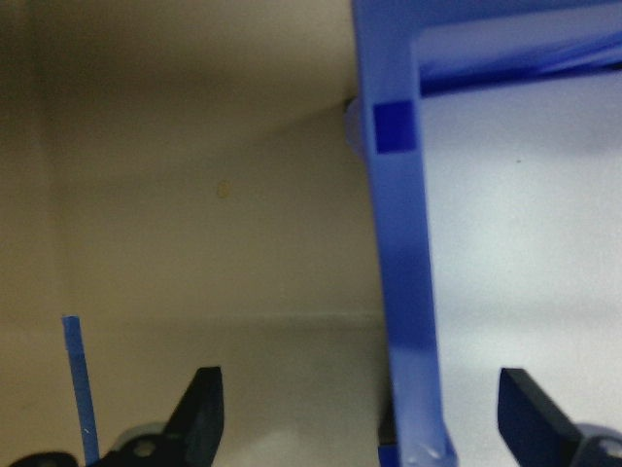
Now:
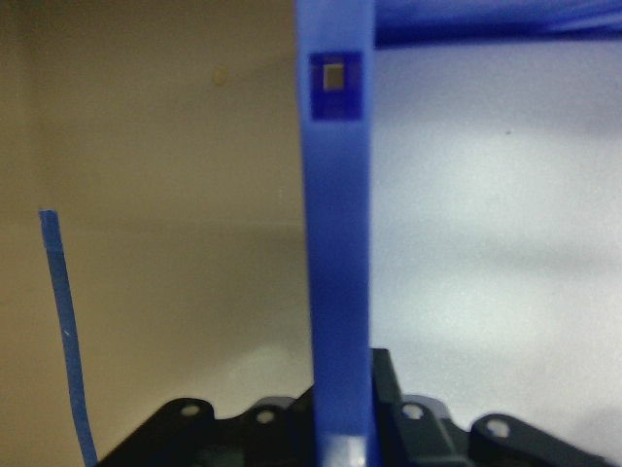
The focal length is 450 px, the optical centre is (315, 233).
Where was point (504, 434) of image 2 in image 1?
on the gripper
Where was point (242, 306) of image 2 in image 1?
[253, 394]
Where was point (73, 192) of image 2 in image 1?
[94, 298]
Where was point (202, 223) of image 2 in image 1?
[212, 318]
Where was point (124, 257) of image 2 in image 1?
[141, 355]
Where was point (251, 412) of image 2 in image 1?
on the gripper
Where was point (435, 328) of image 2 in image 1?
hidden
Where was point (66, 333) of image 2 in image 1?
[86, 431]
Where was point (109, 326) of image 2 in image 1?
[127, 421]
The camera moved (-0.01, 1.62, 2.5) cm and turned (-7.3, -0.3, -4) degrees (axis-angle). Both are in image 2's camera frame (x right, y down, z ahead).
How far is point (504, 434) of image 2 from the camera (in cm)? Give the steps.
Match in image 1: it moves with the camera, so can't triangulate
Estimated depth ≈ 10.1 cm
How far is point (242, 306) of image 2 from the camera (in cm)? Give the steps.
Match in image 1: (253, 394)
Lens distortion: small
Corrected for the turn = (253, 394) rotated by (7.3, 0.3, 4) degrees = (249, 327)
Disparity in y = 327 − 306 = 21 px
Pixels from centre = 327 − 233 = 94 px
Depth = (focal length × move down − pixels from centre × move ahead) ÷ disparity = (450 × 1.62 − 94 × 2.5) ÷ 21 = (729 − 235) ÷ 21 = 494 ÷ 21 = 23.5 cm
